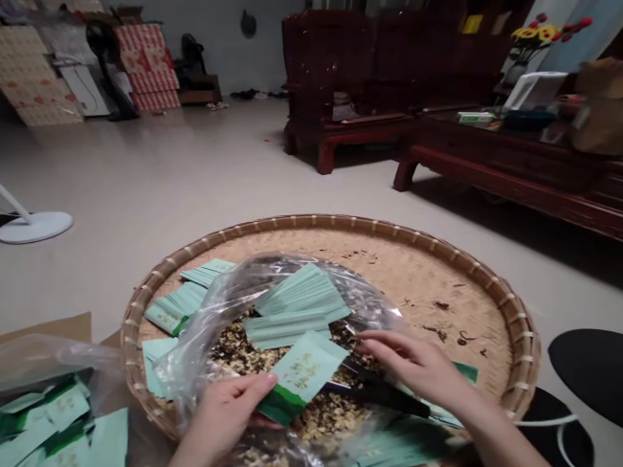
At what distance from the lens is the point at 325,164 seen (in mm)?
2056

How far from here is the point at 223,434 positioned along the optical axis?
0.236 meters

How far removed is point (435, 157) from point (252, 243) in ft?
4.277

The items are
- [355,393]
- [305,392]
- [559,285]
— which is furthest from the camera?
[559,285]

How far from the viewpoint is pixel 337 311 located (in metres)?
0.429

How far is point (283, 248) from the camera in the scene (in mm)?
780

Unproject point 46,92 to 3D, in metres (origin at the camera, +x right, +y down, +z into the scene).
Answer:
(-3.099, -2.169, 3.407)

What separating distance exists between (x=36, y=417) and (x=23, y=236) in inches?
58.11

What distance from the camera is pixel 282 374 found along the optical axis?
29.6cm

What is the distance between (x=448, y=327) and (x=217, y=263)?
1.670 ft

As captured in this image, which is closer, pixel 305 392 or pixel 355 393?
pixel 305 392

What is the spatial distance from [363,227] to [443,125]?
1.267 m

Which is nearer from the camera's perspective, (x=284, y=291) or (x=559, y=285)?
(x=284, y=291)

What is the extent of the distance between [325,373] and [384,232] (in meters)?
0.534

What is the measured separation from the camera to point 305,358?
1.004 ft

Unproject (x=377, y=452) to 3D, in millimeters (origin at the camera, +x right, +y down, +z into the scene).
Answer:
(72, 320, 308)

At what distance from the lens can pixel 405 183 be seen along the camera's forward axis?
1.913 m

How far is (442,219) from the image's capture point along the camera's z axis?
1.828 m

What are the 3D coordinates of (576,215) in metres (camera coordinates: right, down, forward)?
(1.004, -0.082, 1.259)

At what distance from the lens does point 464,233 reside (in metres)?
1.708

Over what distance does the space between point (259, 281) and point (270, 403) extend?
22.3 centimetres

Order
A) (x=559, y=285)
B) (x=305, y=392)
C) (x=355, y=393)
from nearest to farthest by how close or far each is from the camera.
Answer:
(x=305, y=392) < (x=355, y=393) < (x=559, y=285)
